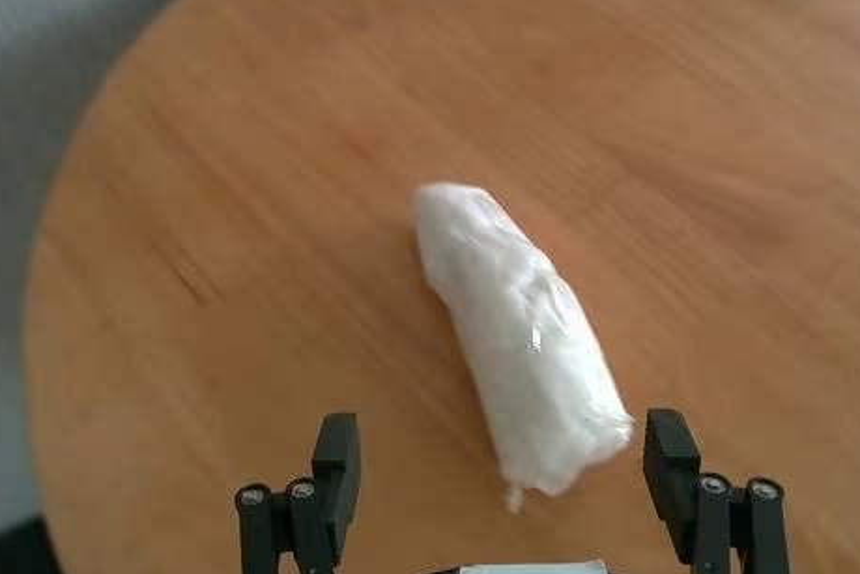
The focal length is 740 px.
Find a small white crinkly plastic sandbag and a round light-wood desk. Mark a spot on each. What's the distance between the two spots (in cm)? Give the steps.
Small white crinkly plastic sandbag: pixel (516, 333), depth ≈ 25.7 cm
Round light-wood desk: pixel (802, 143), depth ≈ 37.1 cm
Gap in the image plane ≈ 17.4 cm
Depth gap = 37.1 - 25.7 = 11.4 cm
Total distance = √(gap in the image plane² + depth gap²) = √(17.4² + 11.4²) = 20.8 cm
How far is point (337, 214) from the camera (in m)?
0.340
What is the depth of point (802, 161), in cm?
36.4
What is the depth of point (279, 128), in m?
0.368
